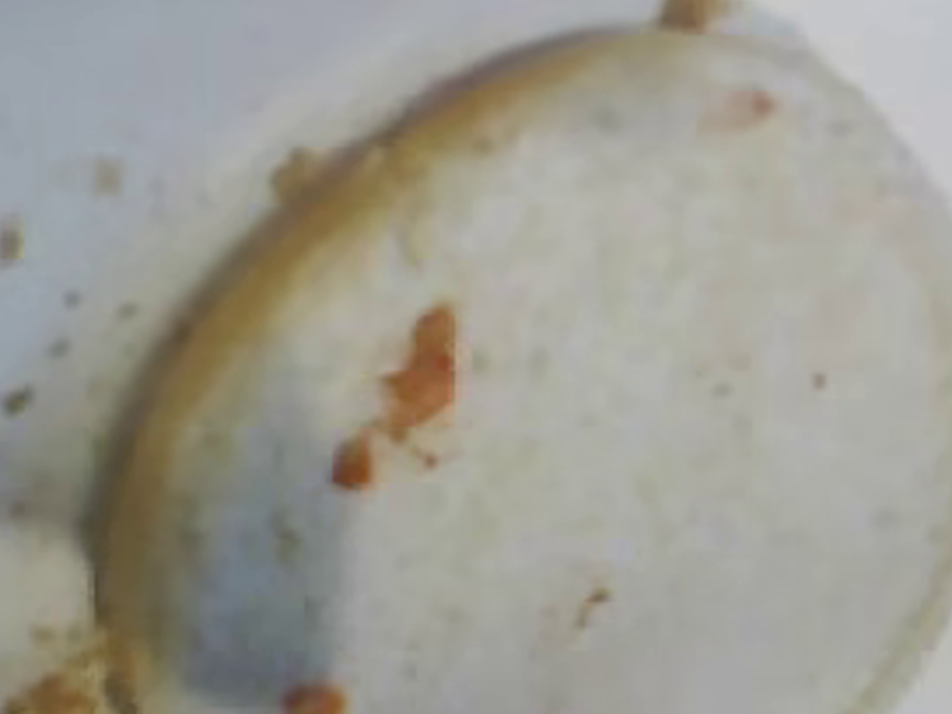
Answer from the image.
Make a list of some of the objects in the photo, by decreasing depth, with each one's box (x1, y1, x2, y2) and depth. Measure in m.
- brown crumb: [332, 430, 374, 490]; 0.140 m
- brown crumb: [382, 304, 458, 438]; 0.138 m
- brown crumb: [270, 147, 326, 206]; 0.137 m

